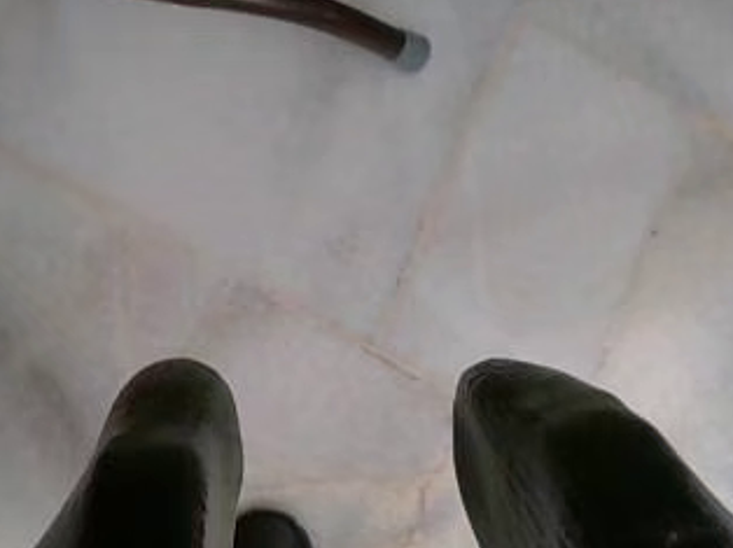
### From this vantage point, how far off is point [703, 234] (cm)?
about 70.2 cm

### How far away from the viewer does point [510, 213] sit (cm)?
about 69.3 cm

### Distance of point [320, 404] relative to the tiled floor at [619, 157] (cm)?
about 27.7 cm

### Point [528, 43] is how far from the camera (cm)?
about 71.7 cm

### how far away is point [703, 234] from point [145, 129]
In cm, please.
about 40.4 cm

### How long would a straight line from point [510, 213] to point [528, 43] be (cm)?
about 12.8 cm

